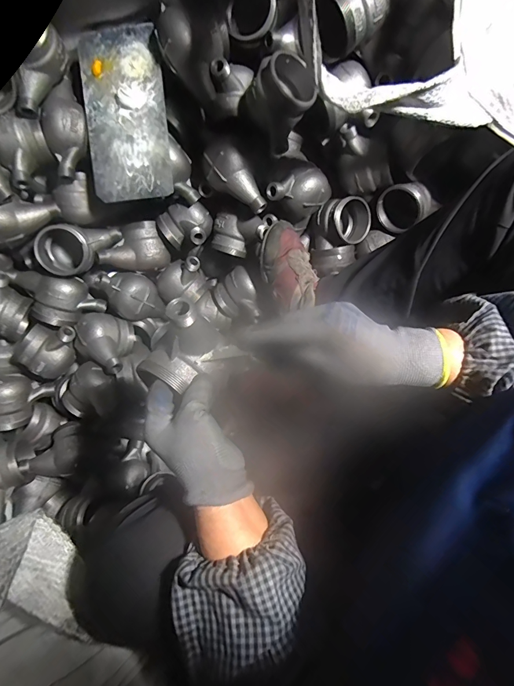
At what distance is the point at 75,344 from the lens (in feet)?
2.05

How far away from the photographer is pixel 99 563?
0.32 metres

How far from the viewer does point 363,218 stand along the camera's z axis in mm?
632

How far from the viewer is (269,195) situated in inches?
21.81

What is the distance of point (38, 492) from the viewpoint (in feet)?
2.02

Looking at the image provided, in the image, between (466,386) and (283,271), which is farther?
(283,271)

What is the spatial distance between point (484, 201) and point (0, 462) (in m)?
0.73

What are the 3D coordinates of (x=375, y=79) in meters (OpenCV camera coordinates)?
(0.171, -0.379, 0.524)

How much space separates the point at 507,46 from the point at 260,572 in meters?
0.61

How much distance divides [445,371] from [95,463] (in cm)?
56.6

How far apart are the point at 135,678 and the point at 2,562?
169 millimetres

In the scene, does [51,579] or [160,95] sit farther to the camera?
[160,95]

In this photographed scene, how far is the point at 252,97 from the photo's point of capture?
504mm

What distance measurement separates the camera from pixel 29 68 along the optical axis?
0.48m

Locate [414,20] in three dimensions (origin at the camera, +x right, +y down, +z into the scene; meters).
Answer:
(0.226, -0.461, 0.520)

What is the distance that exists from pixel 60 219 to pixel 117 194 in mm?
108

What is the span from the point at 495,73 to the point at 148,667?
2.379 ft

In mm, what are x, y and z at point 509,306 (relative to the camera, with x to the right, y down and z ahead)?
(219, -31, 315)

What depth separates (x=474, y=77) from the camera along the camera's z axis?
0.43 meters

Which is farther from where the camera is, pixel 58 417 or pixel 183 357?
pixel 58 417

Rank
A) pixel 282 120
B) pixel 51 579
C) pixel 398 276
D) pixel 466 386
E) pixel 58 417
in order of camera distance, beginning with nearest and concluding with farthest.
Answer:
1. pixel 466 386
2. pixel 51 579
3. pixel 398 276
4. pixel 282 120
5. pixel 58 417

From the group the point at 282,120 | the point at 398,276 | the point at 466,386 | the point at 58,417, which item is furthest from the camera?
the point at 58,417

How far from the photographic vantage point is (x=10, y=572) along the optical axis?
27.1cm
